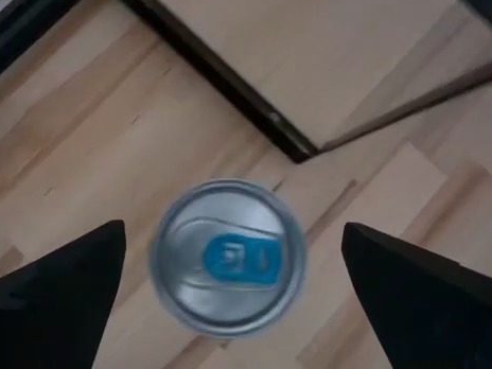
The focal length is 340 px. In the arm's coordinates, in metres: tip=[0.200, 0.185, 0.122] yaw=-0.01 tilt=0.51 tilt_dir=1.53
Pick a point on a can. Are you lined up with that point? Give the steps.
Can: pixel (227, 257)
Going straight down, the gripper lands at: (243, 241)
Offset right in the picture ≈ -0.005 m
Offset up in the picture ≈ -0.005 m
Picture right, in the arm's axes = (cos(yaw), sin(yaw)) = (cos(-0.01), sin(-0.01)) = (1.000, -0.010)
Picture up, in the arm's axes = (-sin(yaw), cos(yaw)) = (0.010, 1.000)
Move = offset right × picture right + offset up × picture up = -0.005 × (1.000, -0.010) + (-0.005) × (0.010, 1.000) = (-0.005, -0.005) m
Goal = tip + move = (0.200, 0.185) + (-0.005, -0.005) = (0.195, 0.180) m
Length of the move = √((-0.005)² + (-0.005)²) = 0.007 m
Lined up (within 0.02 m)? 0.007 < 0.02, so yes
